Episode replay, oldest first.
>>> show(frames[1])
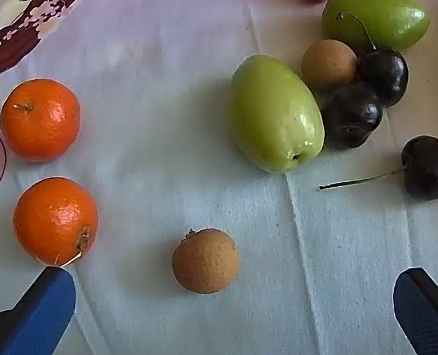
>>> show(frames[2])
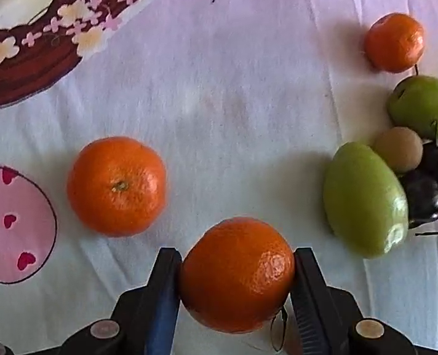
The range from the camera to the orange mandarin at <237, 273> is 9.8cm.
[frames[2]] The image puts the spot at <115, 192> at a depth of 13.1cm.
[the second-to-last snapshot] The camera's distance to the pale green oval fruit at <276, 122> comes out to 13.5cm.
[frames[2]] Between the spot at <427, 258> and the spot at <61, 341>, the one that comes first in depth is the spot at <61, 341>.
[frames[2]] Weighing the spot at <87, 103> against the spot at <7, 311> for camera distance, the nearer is the spot at <7, 311>.
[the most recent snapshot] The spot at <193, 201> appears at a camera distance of 16.4cm.
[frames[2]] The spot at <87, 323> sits 14.4cm from the camera.
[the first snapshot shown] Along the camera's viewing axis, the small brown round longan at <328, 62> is 15.8cm out.
